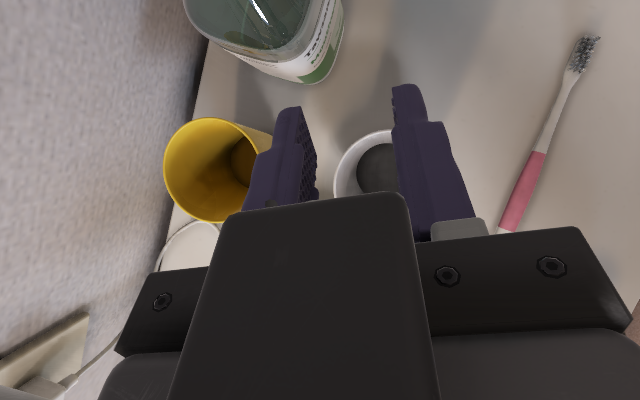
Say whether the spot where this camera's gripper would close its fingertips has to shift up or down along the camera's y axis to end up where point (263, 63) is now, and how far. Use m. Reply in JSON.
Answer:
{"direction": "up", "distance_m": 0.055}

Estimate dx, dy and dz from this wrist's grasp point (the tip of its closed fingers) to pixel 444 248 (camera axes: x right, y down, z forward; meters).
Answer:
(0.011, 0.043, -0.083)

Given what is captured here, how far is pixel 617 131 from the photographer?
29.2 centimetres

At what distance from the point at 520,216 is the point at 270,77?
254 millimetres

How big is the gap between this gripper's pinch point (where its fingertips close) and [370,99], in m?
0.176

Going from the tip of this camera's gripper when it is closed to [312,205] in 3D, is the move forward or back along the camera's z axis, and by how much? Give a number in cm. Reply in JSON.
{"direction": "back", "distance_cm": 9.7}

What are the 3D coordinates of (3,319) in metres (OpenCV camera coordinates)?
(-0.199, 0.075, 0.223)

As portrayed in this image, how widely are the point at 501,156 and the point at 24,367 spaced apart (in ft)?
1.297

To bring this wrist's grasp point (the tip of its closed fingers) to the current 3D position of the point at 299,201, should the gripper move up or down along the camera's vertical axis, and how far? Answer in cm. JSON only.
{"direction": "down", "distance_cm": 3.3}

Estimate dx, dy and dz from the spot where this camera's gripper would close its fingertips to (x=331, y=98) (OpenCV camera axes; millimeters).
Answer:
(-3, -59, 169)

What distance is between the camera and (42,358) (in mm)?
256

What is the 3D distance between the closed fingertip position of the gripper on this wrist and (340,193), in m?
0.098

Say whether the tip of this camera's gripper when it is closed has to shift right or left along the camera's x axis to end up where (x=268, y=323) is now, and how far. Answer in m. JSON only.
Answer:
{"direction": "left", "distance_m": 0.020}

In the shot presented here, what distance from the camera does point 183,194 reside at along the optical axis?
265mm

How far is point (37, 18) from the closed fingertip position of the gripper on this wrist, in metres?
0.174

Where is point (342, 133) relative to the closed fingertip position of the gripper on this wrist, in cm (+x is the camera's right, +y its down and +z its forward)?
(0.7, -2.8, 17.3)

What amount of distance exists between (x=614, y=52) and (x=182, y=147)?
1.135 feet

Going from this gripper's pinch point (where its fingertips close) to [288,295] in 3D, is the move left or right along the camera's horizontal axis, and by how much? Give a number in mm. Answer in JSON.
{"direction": "left", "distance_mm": 18}

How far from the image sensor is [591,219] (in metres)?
0.307

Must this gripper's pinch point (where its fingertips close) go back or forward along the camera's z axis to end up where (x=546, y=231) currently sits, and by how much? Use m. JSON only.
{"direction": "back", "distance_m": 0.086}
